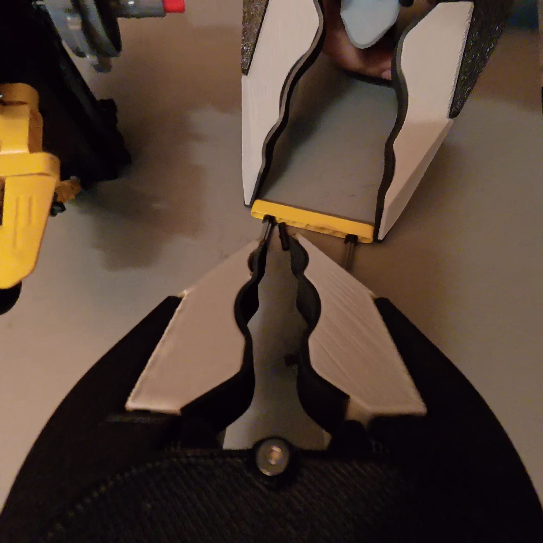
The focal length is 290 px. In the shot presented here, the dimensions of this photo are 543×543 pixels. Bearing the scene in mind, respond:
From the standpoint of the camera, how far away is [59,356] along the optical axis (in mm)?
150

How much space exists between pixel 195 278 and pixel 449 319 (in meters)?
0.141

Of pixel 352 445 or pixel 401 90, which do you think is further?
pixel 401 90

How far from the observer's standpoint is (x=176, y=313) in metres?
0.090

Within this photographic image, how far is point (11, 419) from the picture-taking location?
14.0 cm

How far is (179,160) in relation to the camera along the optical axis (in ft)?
0.617

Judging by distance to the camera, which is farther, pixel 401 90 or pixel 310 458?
pixel 401 90

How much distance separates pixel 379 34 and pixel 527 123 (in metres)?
0.139

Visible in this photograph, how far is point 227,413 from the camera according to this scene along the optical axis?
71 mm

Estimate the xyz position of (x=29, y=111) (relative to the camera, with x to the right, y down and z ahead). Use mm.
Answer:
(-87, -58, 109)

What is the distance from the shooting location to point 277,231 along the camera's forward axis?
0.572 ft

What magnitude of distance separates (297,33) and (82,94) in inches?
4.01

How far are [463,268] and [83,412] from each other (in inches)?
7.35

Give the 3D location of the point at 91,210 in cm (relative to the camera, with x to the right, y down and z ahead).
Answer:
(-10.5, -3.6, 17.5)

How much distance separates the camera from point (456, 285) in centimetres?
16.5

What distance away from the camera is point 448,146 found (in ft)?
0.641

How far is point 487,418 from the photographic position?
6.1 centimetres

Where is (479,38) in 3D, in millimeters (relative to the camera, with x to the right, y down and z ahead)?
(84, -93, 116)

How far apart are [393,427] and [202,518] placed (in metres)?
0.039

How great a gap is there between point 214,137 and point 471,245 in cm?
17.4
